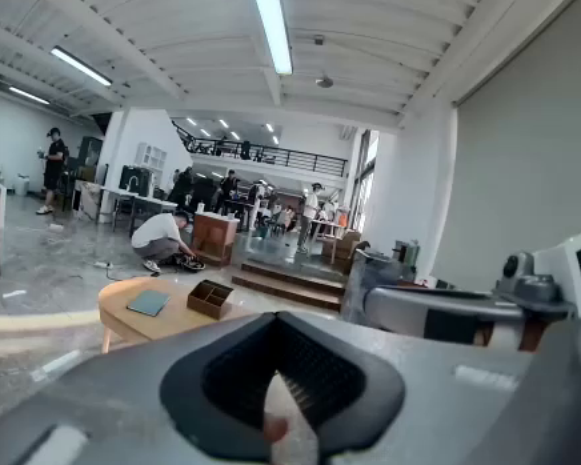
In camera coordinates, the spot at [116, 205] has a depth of 3.10 m.
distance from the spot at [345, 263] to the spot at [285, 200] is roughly 2.10 m
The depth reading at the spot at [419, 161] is 1.99 m.
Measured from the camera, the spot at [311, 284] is 2.66 m away.
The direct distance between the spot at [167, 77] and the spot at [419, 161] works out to 3.77 m.
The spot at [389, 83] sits 1.90 m from the camera.
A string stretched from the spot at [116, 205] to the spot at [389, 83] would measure 4.96 m.
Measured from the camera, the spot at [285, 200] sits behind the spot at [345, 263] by 1.11 m.
